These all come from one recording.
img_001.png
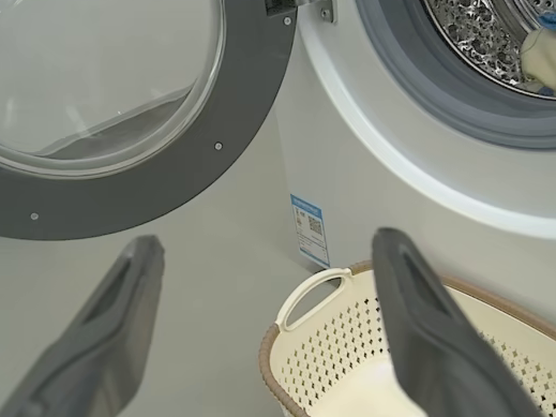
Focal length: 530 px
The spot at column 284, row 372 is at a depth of 56.6 centimetres.
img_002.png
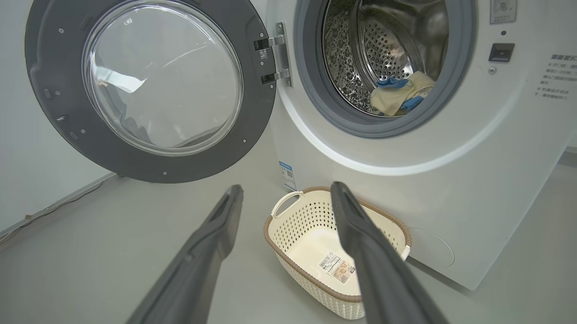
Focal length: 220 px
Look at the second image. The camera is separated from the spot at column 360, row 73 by 56.9 centimetres.
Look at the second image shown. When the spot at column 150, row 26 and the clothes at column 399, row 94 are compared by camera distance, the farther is the clothes at column 399, row 94.
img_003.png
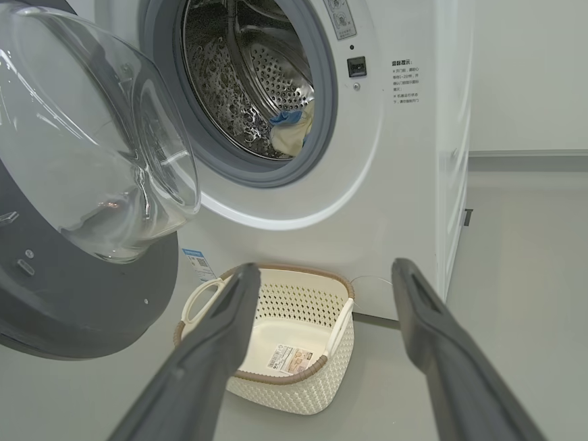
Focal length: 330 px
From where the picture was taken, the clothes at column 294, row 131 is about 59.9 centimetres away.
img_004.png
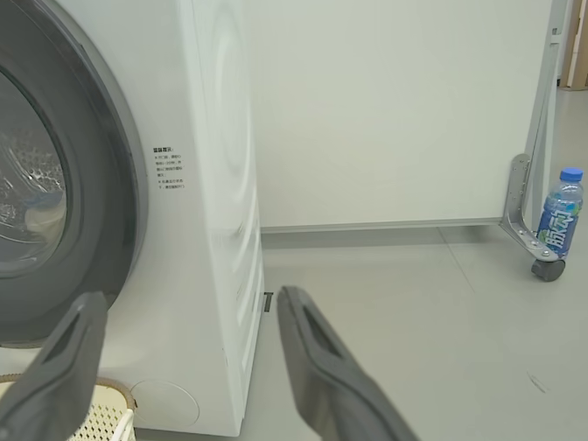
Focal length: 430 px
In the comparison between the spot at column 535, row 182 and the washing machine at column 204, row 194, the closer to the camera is the washing machine at column 204, row 194.
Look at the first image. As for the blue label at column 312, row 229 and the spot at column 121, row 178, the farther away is the blue label at column 312, row 229.
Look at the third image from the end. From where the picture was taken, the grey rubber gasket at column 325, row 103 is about 51.0 centimetres away.
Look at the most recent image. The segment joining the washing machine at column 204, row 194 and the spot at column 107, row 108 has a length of 13.3 centimetres.
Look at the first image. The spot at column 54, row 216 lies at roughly 53.2 centimetres from the camera.
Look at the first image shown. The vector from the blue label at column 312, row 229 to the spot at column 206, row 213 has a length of 30.6 centimetres.
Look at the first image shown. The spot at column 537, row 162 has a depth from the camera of 45.7 centimetres.
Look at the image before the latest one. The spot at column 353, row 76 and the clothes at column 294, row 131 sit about 21.4 centimetres from each other.
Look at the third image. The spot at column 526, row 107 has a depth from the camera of 83.7 centimetres.
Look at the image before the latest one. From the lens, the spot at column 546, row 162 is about 97.1 centimetres away.
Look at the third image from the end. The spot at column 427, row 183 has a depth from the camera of 39.0 centimetres.
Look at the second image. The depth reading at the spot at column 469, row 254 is 39.3 centimetres.
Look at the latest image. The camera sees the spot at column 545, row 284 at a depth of 103.7 centimetres.
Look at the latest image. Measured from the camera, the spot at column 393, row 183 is 114.1 centimetres away.
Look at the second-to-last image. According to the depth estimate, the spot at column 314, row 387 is 45.5 centimetres from the camera.
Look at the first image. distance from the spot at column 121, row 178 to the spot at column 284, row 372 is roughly 26.3 centimetres
